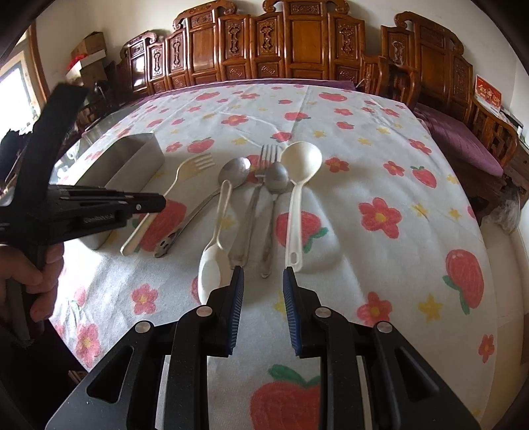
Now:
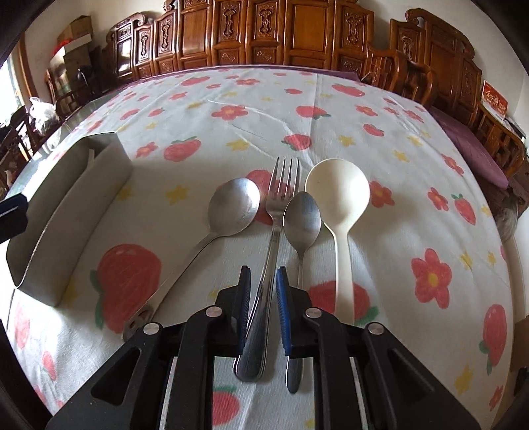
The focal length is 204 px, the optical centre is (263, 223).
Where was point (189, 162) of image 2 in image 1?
[205, 153]
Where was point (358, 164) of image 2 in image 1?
[321, 146]
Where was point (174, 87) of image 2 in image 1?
[190, 102]
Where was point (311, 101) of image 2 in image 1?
[298, 108]
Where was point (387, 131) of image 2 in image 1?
[357, 125]
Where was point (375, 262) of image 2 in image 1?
[326, 202]
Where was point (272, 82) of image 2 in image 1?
[269, 95]
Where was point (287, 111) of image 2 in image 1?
[277, 117]
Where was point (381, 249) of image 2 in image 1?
[333, 195]
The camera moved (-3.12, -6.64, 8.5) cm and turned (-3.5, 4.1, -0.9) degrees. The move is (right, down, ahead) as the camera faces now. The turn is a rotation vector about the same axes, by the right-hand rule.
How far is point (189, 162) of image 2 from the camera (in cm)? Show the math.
In image 1: (205, 153)
Lens distortion: too large to triangulate
Estimated depth ≈ 21.1 cm
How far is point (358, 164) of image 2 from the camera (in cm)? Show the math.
In image 1: (321, 146)
Lens distortion: too large to triangulate
Estimated depth ≈ 20.5 cm
